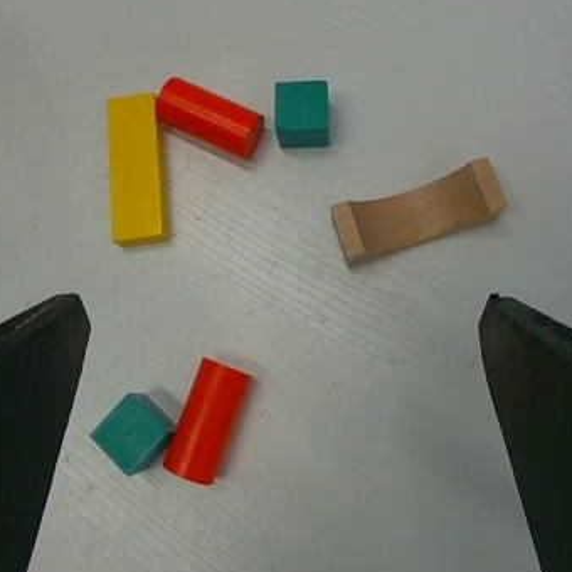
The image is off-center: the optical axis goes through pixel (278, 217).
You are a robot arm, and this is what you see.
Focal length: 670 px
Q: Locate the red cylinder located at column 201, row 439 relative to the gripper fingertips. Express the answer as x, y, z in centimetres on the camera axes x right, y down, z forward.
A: [-3.3, 7.3, 13.1]
